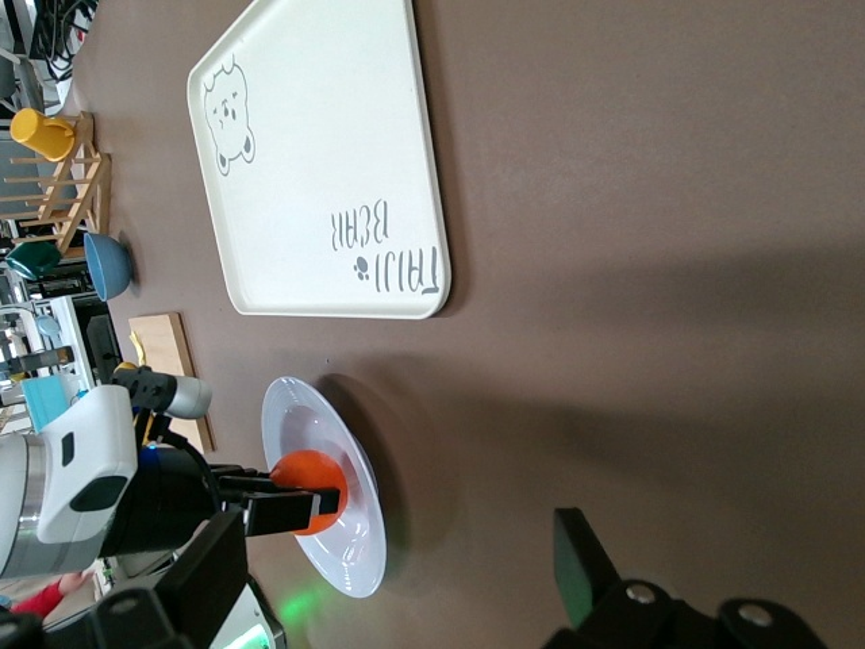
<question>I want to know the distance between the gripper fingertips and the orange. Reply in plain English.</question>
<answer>The distance from the fingertips to the orange is 337 mm.</answer>
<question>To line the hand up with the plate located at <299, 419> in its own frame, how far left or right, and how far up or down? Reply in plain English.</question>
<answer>The in-plane displacement from the gripper axis to the plate located at <299, 419> amounts to 124 mm left and 76 mm down.</answer>
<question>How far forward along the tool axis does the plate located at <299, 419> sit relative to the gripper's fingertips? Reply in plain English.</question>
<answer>The forward offset of the plate located at <299, 419> from the gripper's fingertips along the gripper's axis is 359 mm.</answer>
